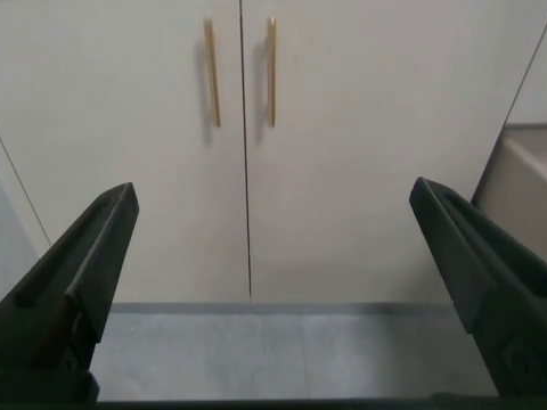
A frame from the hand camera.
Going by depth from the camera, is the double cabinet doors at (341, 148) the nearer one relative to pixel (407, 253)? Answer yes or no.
Yes
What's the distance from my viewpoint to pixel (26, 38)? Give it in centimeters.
About 48cm
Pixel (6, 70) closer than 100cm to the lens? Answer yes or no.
Yes
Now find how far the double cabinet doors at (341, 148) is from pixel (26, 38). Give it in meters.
About 0.48m
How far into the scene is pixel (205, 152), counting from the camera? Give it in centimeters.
About 60cm
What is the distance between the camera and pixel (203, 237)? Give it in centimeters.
About 71cm
